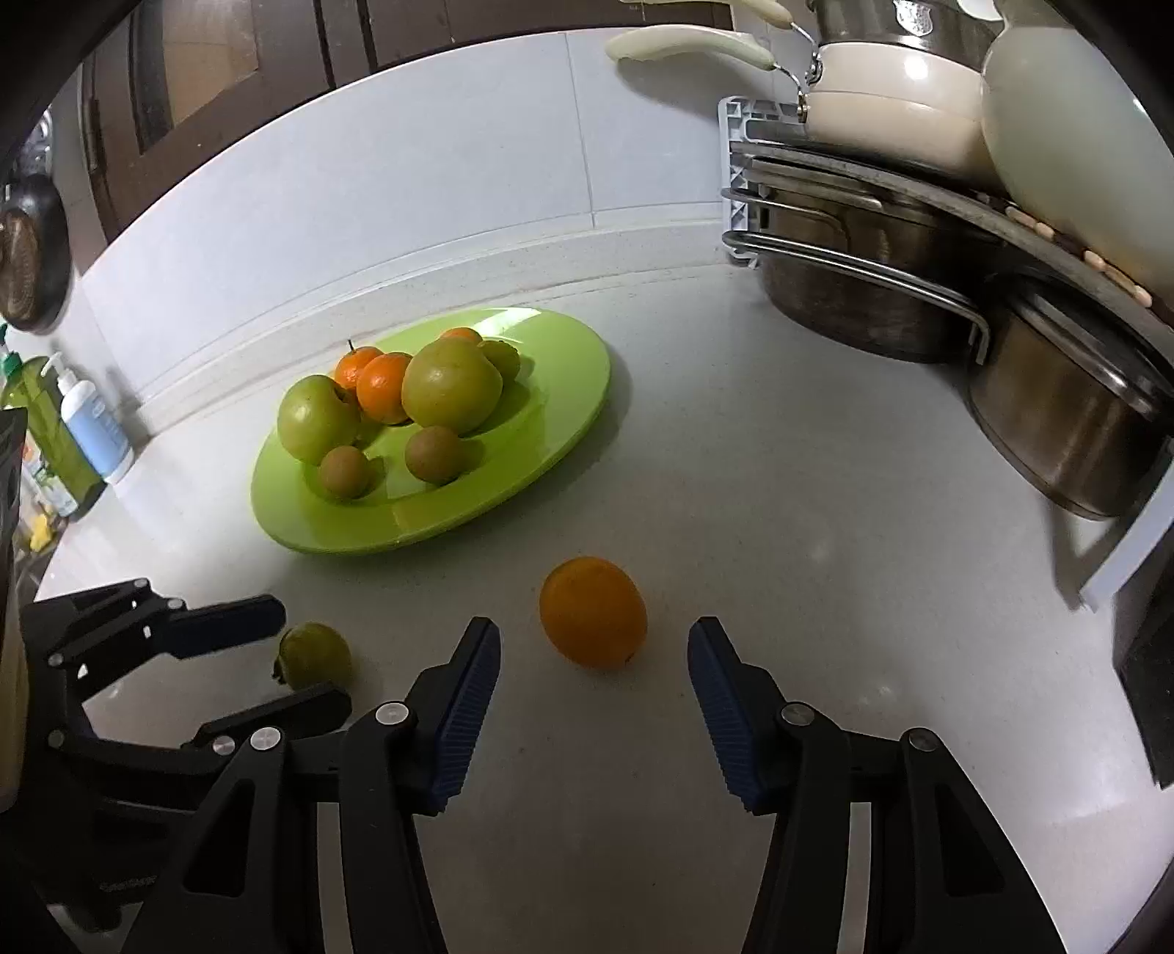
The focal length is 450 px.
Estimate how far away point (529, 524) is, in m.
0.185
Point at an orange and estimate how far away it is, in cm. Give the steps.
Position in the image: (593, 614)
Endpoints: (552, 572), (633, 653)
Size in pixels = √((633 - 552)² + (653 - 572)²) = 115 px
True size ≈ 3.4 cm
Depth = focal length · true size / size in pixels = 450 · 3.4 / 115 = 13.3 cm
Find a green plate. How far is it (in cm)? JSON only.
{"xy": [548, 409], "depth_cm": 21.7}
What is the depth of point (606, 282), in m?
0.368
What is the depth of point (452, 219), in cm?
32.4
